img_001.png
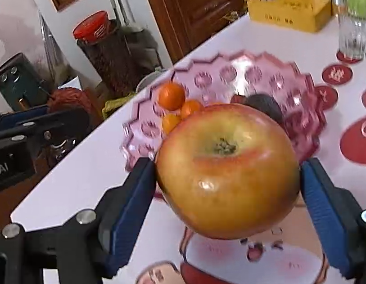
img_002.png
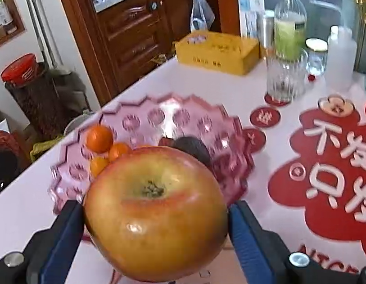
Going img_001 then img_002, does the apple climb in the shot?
no
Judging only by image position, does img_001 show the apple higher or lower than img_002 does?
higher
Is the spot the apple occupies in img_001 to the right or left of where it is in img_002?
right
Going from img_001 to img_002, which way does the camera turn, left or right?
right
